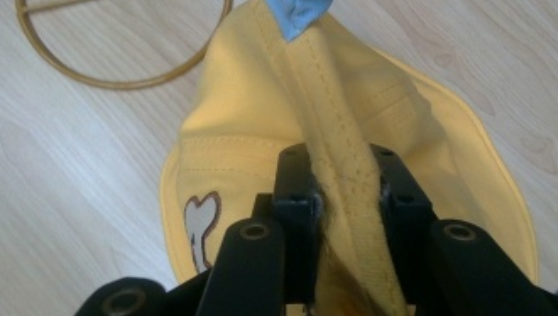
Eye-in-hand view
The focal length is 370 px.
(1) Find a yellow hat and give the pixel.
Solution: (339, 125)
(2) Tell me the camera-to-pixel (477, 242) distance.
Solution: approx. 67 mm
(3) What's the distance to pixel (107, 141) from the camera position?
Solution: approx. 274 mm
